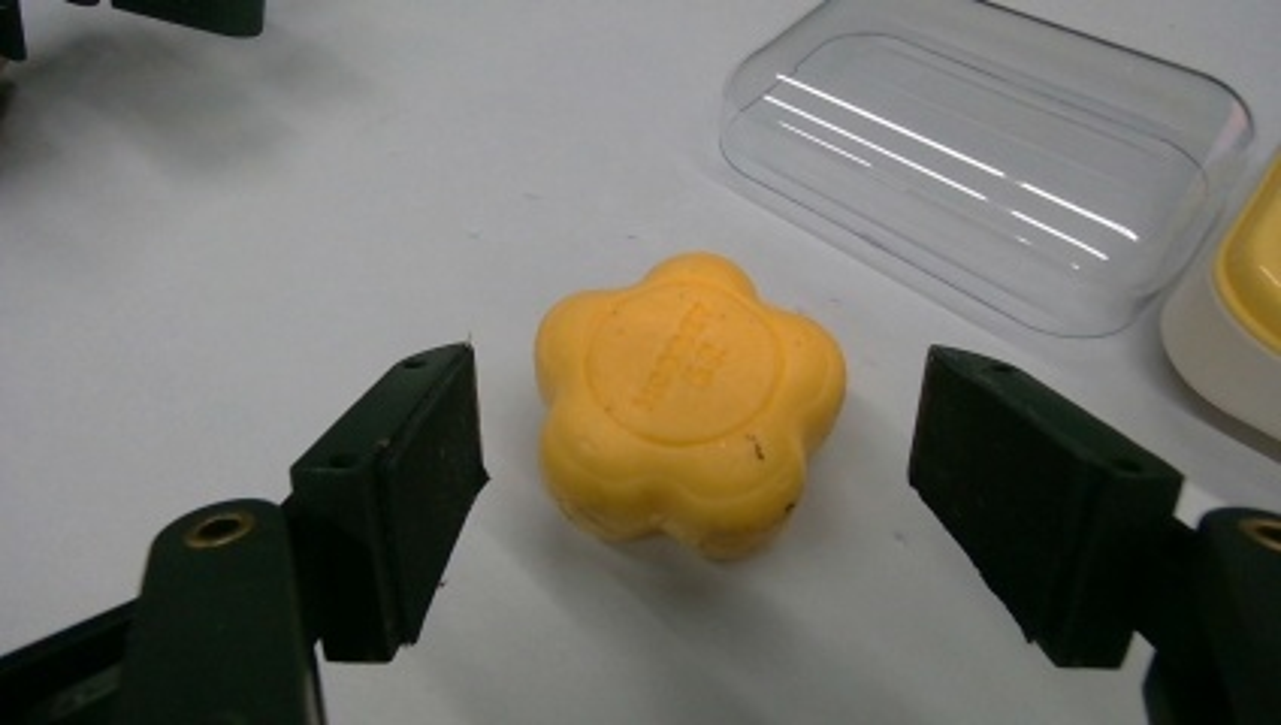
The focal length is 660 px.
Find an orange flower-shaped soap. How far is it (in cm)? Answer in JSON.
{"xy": [687, 400], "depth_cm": 12.3}
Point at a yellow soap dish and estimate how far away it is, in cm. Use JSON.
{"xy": [1252, 285], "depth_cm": 13.0}
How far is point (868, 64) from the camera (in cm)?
23.3
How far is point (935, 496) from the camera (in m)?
0.096
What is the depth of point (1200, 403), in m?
0.154
